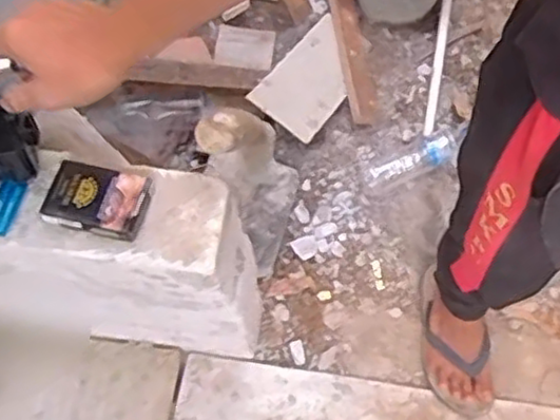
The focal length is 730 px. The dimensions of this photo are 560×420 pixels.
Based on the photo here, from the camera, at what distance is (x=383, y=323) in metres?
1.257

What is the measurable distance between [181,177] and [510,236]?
31.5 cm

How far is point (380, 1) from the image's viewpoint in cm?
142.5

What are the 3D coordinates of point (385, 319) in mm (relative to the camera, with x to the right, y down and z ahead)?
(184, 189, 1260)

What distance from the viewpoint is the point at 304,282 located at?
129.0 centimetres

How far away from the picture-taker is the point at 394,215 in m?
1.338

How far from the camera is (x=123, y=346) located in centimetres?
117.8

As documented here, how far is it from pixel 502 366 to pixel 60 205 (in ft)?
2.732

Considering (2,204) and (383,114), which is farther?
(383,114)

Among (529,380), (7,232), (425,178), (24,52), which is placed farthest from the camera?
(425,178)

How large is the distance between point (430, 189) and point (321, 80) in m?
0.294

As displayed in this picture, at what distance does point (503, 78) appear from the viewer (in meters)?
0.580

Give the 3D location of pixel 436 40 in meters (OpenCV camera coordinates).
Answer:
(0.311, -0.337, 1.434)

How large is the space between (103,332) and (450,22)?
2.928ft

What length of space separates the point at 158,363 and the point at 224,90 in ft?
1.658

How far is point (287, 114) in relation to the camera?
136.0 cm

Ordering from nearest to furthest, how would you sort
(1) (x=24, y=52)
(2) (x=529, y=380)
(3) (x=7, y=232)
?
(1) (x=24, y=52) < (3) (x=7, y=232) < (2) (x=529, y=380)

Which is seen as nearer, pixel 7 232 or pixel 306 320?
pixel 7 232

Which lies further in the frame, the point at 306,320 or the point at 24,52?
the point at 306,320

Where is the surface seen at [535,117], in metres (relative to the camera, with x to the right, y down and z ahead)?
(0.188, -0.068, 0.529)

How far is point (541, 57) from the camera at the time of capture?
46.7 centimetres

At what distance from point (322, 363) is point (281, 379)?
0.074m

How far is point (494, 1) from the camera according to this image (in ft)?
4.893
